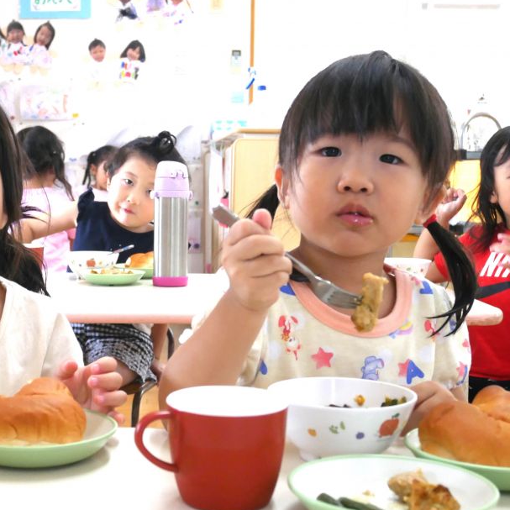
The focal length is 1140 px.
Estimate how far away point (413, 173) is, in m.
1.201
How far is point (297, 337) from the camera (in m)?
1.254
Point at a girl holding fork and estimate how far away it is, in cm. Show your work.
Position in the image: (344, 239)
Edge pixels: (301, 374), (405, 65)
Apparent span = sqrt((405 - 301)^2 + (374 - 65)^2) = 326 px
True span: about 34.5 cm
Depth = focal length * true span / apparent span = 1140 * 34.5 / 326 = 120.6 cm
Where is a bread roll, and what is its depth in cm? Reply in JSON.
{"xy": [494, 432], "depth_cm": 85.4}
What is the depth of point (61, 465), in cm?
88.9
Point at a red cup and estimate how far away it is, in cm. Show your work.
Position in the image: (223, 445)
Edge pixels: (154, 412), (278, 477)
Apparent span = sqrt((278 - 154)^2 + (477 - 412)^2) = 140 px
True span: about 9.8 cm
Depth = focal length * true span / apparent span = 1140 * 9.8 / 140 = 79.8 cm
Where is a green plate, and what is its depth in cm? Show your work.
Position in the image: (375, 483)
Edge pixels: (289, 485), (494, 505)
Apparent span = sqrt((494 - 289)^2 + (505 - 485)^2) = 206 px
True span: about 14.5 cm
Depth = focal length * true span / apparent span = 1140 * 14.5 / 206 = 80.2 cm
